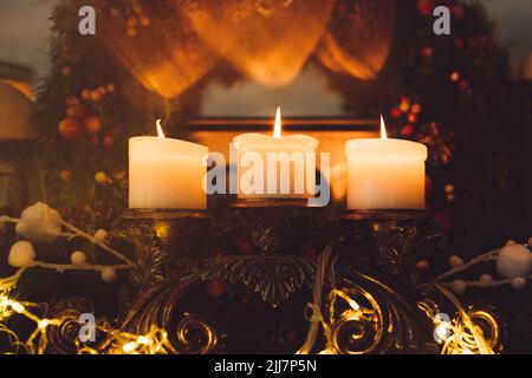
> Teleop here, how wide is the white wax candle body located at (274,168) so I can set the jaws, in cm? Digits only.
7.0
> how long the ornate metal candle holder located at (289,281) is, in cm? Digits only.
34.7
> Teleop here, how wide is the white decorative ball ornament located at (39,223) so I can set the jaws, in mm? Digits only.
39
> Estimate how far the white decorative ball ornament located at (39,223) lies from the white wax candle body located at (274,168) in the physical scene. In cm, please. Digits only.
26.2
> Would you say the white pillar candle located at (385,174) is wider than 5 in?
No
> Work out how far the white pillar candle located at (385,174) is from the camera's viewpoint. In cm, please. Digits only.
83.5
